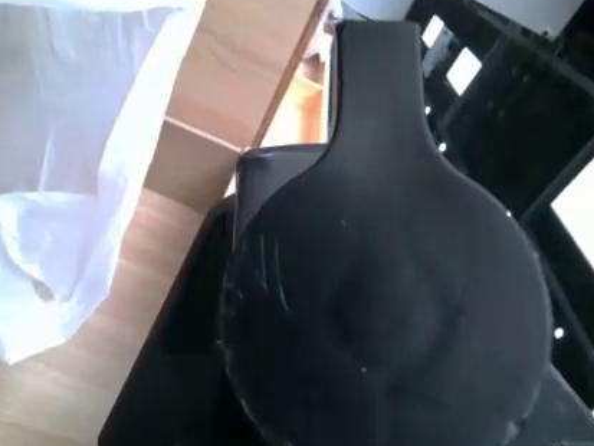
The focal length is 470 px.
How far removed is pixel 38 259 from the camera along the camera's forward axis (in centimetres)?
42.0

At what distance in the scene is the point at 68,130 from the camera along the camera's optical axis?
44.7 centimetres

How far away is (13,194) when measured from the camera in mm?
422

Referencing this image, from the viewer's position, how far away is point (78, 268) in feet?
1.378

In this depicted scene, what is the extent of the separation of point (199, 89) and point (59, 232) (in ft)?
1.332

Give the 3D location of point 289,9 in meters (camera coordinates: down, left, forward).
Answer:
(-0.315, 0.011, 0.697)

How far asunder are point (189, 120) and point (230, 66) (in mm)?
113

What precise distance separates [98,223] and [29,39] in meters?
0.178

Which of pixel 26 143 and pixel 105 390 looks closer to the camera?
pixel 26 143

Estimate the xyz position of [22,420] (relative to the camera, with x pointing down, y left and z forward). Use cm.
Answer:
(20.7, 28.7, 46.6)

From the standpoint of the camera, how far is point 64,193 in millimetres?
430

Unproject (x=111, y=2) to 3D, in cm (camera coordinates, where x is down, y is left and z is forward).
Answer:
(-14.9, 12.5, 31.2)

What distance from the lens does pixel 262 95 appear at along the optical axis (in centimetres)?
75.9

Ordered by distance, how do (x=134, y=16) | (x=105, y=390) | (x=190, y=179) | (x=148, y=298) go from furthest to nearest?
(x=190, y=179)
(x=148, y=298)
(x=105, y=390)
(x=134, y=16)

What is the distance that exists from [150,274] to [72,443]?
0.898 feet

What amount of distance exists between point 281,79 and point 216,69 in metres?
0.103

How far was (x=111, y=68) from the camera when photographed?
416 millimetres

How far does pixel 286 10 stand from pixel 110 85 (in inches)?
14.49

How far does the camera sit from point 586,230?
9.090 ft

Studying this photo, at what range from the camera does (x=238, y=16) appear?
703 millimetres

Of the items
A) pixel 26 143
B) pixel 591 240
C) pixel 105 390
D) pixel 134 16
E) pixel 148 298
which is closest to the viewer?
pixel 134 16

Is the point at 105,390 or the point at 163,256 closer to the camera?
the point at 105,390
